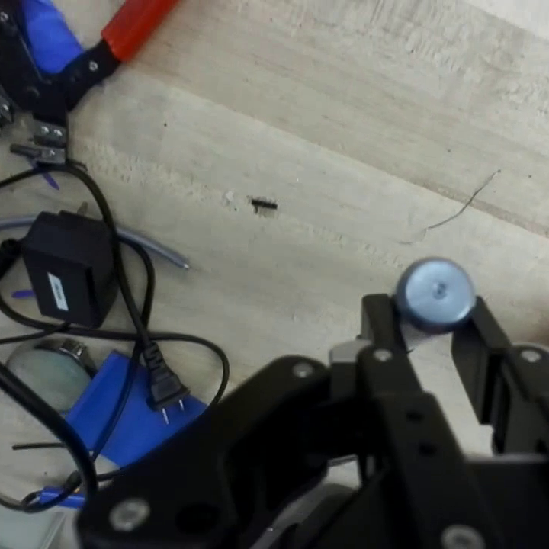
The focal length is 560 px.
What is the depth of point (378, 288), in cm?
35.2
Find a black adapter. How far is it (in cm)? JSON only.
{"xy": [72, 266], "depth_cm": 29.7}
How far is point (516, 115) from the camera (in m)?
0.295
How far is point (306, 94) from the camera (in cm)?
29.6
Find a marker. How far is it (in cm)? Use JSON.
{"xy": [437, 296], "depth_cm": 15.5}
